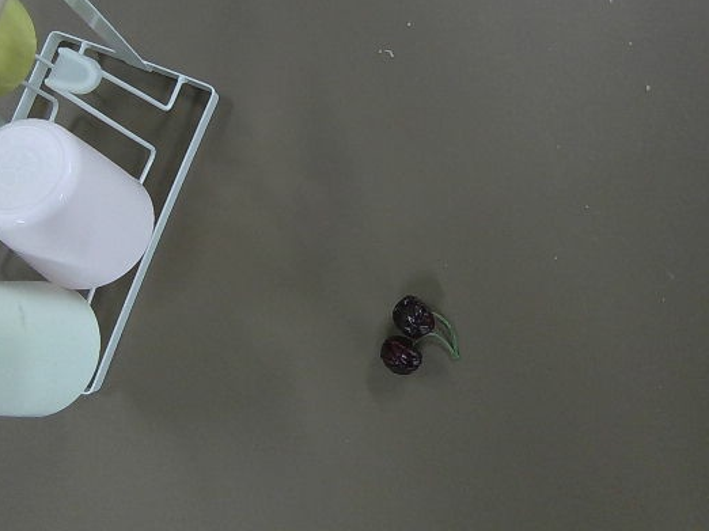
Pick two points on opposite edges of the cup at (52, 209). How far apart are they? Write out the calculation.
Real size ~ 6.2 cm
Edges: (19, 254), (97, 151)
Apparent size = sqrt((97 - 19)**2 + (254 - 151)**2) = 129 px
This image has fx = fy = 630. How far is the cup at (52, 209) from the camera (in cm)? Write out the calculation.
Distance = focal length * real size / apparent size = 630 * 6.2 / 129 = 30.3 cm
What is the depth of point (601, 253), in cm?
42.9
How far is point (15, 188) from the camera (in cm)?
28.7
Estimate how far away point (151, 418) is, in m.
0.42
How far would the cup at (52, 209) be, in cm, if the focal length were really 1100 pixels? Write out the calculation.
Distance = focal length * real size / apparent size = 1100 * 6.2 / 129 = 52.9 cm
